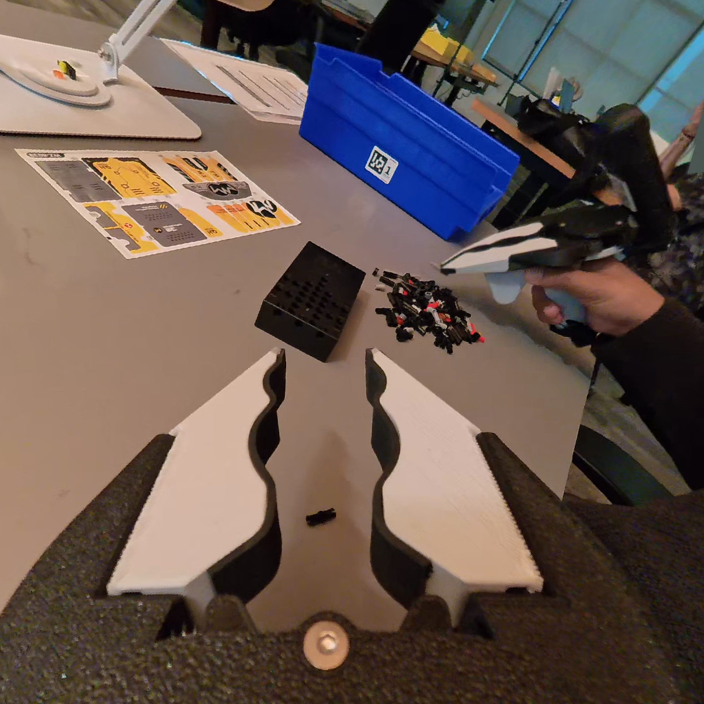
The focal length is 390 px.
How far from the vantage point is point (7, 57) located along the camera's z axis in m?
0.359

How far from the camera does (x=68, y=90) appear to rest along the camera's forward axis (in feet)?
1.191

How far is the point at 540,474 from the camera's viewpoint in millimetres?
308

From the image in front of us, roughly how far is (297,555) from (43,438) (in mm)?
126

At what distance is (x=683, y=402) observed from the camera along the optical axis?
0.392 m

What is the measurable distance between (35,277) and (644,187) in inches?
17.64

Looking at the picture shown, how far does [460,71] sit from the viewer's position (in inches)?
152.86

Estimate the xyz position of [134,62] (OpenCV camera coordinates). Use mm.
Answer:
(-269, -348, 507)

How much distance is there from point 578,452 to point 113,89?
0.649m

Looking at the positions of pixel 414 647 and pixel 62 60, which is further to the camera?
pixel 62 60

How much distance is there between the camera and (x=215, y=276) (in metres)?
0.295

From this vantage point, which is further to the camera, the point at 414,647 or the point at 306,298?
the point at 306,298

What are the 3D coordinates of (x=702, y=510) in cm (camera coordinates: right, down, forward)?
(22.9, 10.6, 26.3)

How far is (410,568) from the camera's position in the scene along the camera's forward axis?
0.066 m

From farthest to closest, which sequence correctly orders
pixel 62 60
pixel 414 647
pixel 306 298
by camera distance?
pixel 62 60, pixel 306 298, pixel 414 647

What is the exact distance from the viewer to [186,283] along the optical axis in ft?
0.908

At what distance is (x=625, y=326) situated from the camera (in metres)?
0.408

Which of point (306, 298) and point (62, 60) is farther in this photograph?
point (62, 60)

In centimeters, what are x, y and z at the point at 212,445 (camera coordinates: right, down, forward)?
(-3.2, 2.2, 8.7)

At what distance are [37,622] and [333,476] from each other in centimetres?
17.5

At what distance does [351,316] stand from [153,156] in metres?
0.239

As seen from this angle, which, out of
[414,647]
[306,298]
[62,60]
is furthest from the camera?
[62,60]

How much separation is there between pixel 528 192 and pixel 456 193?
1.373m
